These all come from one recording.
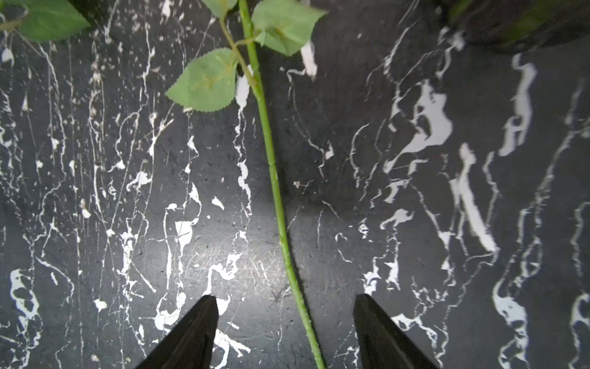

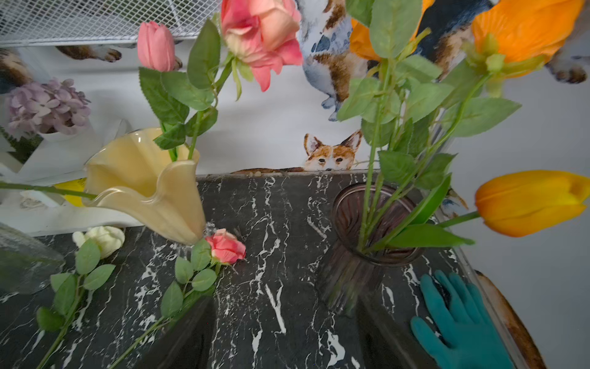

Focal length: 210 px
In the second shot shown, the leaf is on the left.
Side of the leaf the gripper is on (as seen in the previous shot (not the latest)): right
